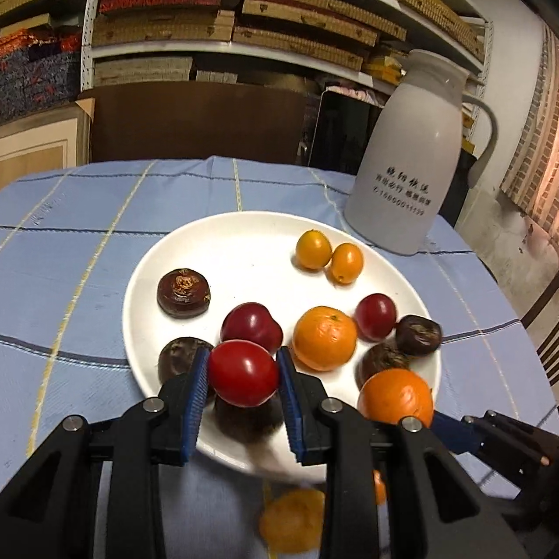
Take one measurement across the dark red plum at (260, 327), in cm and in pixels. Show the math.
Actual span ≈ 3.9 cm
Endpoints: (224, 319), (282, 333)
Apparent span = √((282 - 224)² + (333 - 319)²) = 60 px
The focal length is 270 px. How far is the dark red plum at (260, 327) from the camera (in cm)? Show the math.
Depth = focal length · actual span / apparent span = 270 · 3.9 / 60 = 17.6 cm
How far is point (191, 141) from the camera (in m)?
0.917
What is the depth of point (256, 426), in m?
0.135
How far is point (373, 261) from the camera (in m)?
0.265
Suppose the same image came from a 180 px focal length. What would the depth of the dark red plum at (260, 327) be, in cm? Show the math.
Depth = focal length · actual span / apparent span = 180 · 3.9 / 60 = 11.7 cm
